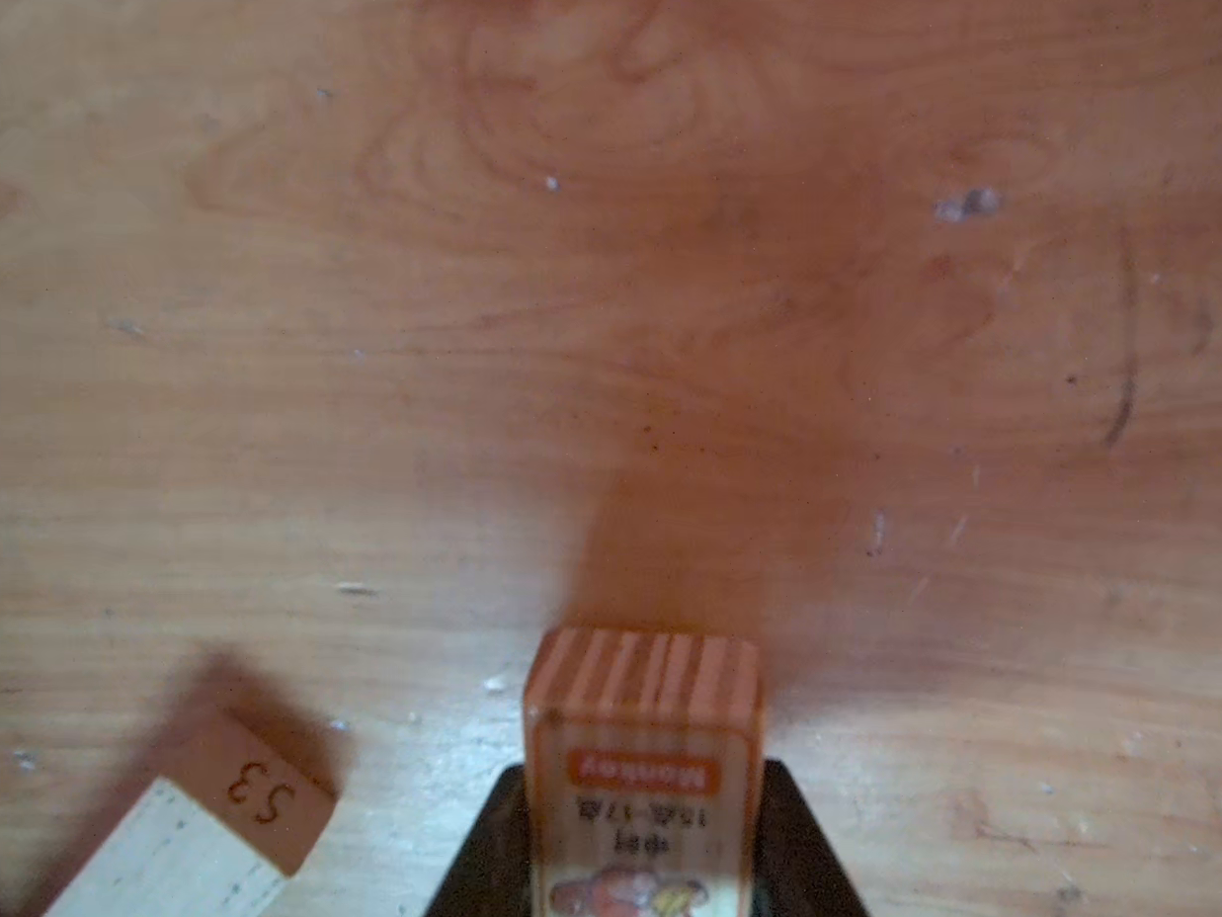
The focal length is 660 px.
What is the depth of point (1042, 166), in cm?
8.5
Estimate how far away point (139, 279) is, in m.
0.097
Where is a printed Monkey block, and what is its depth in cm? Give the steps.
Pixel: (641, 706)
Edges: (532, 829), (753, 829)
Size in the image = 753 - 532 = 221 px
Real size ≈ 2.7 cm
Distance = focal length * real size / size in the image = 660 * 2.7 / 221 = 8.1 cm
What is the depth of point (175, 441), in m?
0.102
